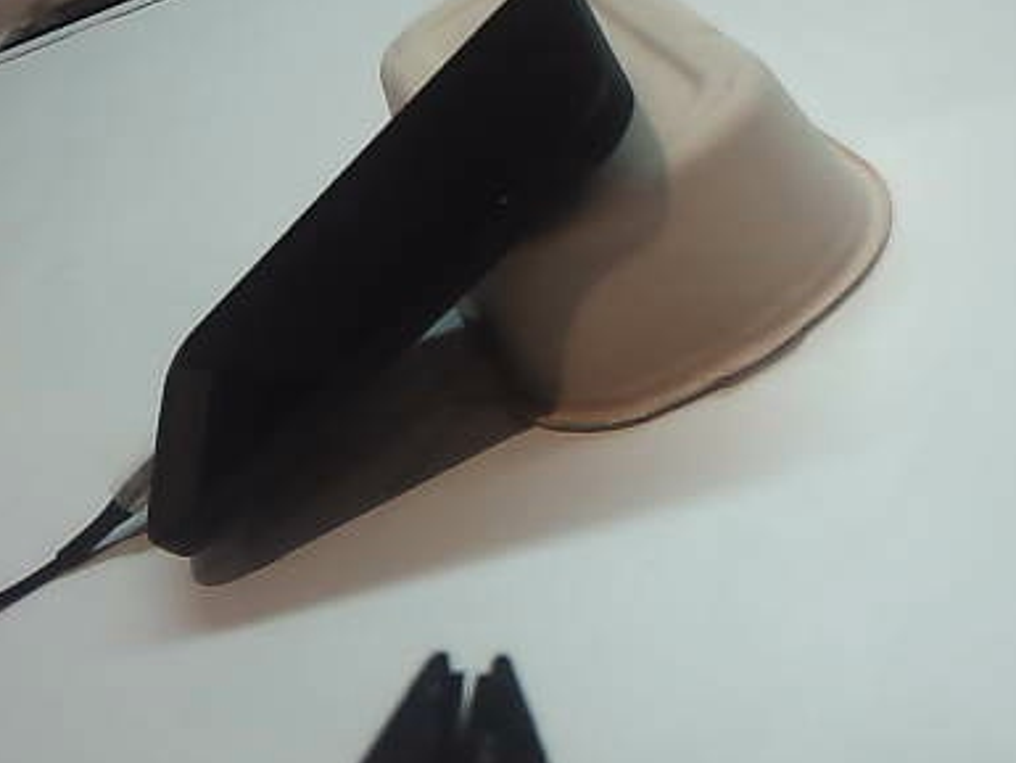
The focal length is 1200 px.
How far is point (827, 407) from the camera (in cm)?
26.8
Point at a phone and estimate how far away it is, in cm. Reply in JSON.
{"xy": [508, 130], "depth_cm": 27.6}
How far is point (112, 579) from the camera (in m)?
0.325
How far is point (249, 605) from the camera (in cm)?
29.6
